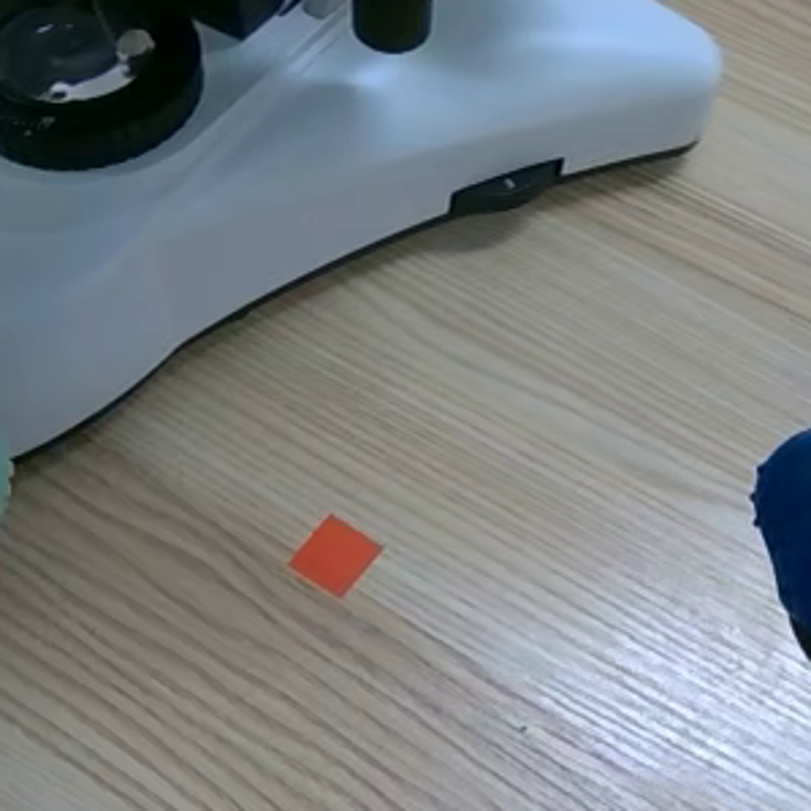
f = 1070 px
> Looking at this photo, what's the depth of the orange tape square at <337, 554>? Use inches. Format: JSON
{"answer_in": 12.0}
